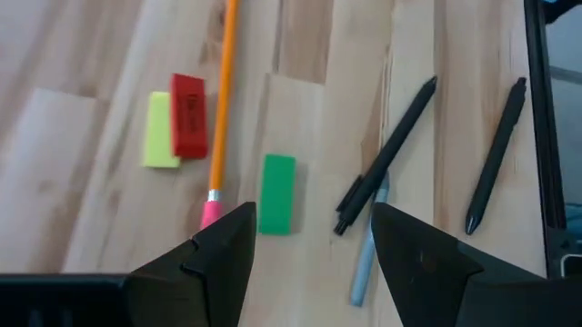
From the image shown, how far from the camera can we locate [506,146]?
22.7 centimetres

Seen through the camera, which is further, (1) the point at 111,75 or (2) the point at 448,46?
(2) the point at 448,46

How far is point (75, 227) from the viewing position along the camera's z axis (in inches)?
6.44

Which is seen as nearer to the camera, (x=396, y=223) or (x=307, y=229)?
(x=396, y=223)

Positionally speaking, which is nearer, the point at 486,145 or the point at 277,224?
the point at 277,224

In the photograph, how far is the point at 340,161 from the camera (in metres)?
0.20

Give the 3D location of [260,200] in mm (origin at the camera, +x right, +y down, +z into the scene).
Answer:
(-20, 21, 183)

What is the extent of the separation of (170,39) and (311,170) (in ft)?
0.43

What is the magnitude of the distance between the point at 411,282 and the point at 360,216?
0.12 m

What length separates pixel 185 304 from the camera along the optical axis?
4.9cm

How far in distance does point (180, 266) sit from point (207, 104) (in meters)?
0.15

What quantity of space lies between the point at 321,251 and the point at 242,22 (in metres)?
0.17

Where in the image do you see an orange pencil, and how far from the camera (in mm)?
[223,100], 189 mm

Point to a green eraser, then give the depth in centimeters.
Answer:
(276, 193), 18.4 centimeters

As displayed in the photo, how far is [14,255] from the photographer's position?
0.15 metres

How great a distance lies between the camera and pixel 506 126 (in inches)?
9.11

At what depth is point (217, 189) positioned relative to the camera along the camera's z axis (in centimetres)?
17.6

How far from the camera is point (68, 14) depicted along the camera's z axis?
0.19 m

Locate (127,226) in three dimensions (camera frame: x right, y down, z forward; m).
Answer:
(-0.095, 0.035, 0.169)
